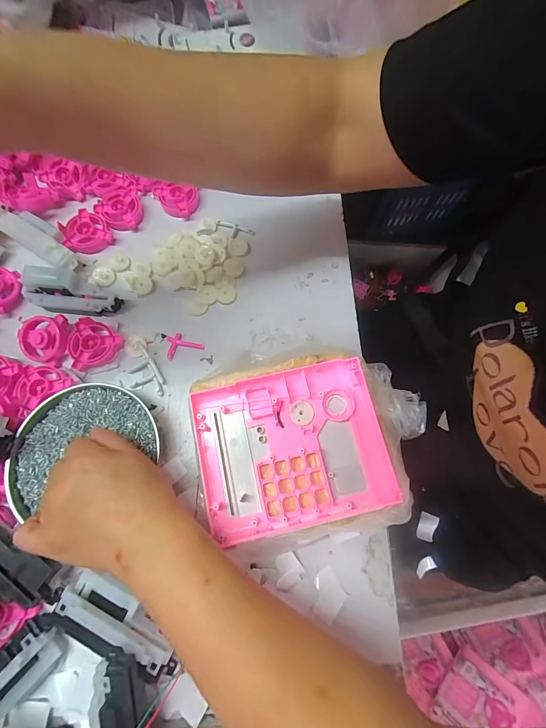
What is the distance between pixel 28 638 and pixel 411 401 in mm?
374

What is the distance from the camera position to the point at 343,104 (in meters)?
0.224

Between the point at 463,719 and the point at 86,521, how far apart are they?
37.28 inches

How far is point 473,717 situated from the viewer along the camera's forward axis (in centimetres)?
66.5

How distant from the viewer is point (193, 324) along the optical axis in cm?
35.8

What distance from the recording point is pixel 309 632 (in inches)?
7.90

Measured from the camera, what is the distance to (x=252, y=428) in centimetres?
29.7

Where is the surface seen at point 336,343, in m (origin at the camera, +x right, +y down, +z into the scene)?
(0.070, -0.023, 0.351)

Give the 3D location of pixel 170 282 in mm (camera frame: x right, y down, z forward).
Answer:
(-120, -95, 370)

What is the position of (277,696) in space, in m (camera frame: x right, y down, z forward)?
(0.002, 0.176, 0.169)

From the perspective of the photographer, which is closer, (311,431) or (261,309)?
(311,431)

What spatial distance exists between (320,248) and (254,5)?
11.76 inches

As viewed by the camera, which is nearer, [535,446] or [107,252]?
[535,446]

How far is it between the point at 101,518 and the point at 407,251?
1.041 m

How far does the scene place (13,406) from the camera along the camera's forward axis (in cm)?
30.5

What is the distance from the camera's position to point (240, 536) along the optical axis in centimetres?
26.4

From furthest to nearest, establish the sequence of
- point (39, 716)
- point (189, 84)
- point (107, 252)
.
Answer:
point (107, 252)
point (39, 716)
point (189, 84)

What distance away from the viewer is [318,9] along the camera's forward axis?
0.357 metres

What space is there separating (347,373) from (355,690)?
0.218 meters

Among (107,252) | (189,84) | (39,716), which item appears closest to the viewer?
(189,84)

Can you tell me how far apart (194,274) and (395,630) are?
0.403 meters

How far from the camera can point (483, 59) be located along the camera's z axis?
19.4 centimetres

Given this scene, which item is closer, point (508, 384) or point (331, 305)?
point (508, 384)
